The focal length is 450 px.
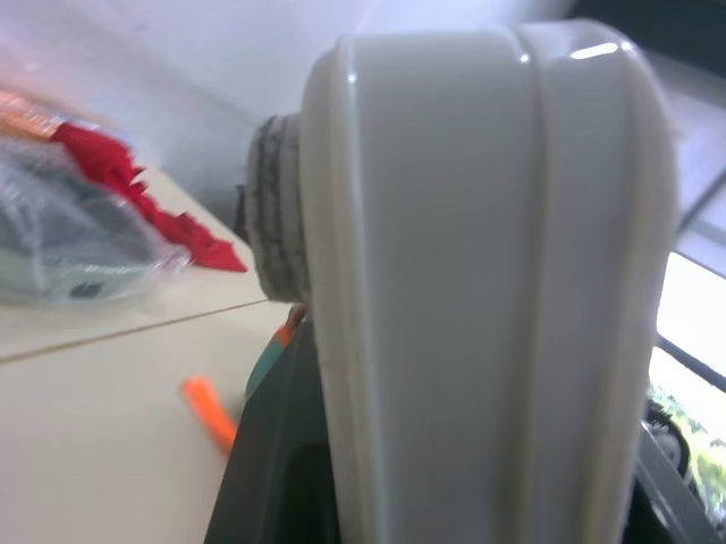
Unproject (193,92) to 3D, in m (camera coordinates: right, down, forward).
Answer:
(-0.304, -0.327, 0.796)

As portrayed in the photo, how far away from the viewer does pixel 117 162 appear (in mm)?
459

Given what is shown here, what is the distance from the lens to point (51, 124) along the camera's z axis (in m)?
0.421

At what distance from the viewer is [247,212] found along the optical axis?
0.058m

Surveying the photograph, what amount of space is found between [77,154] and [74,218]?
89 millimetres

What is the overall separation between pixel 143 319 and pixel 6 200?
0.137m

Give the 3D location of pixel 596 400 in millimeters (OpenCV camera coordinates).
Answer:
(28, 15, 54)

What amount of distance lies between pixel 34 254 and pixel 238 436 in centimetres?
35.0

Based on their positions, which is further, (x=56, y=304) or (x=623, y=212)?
(x=56, y=304)

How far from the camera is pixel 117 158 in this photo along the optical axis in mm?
462

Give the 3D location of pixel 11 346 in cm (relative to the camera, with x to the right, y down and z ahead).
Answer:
(-23.1, 4.8, 29.0)

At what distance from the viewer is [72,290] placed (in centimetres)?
35.5

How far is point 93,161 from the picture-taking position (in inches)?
17.10

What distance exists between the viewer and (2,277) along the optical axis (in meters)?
0.319

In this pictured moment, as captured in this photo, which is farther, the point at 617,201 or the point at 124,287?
the point at 124,287

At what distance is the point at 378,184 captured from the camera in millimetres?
48

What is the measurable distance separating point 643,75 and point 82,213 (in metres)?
0.436

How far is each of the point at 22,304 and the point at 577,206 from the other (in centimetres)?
38.4

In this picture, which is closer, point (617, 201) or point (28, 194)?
point (617, 201)

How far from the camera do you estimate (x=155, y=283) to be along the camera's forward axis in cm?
44.4

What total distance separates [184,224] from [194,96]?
41.6 cm
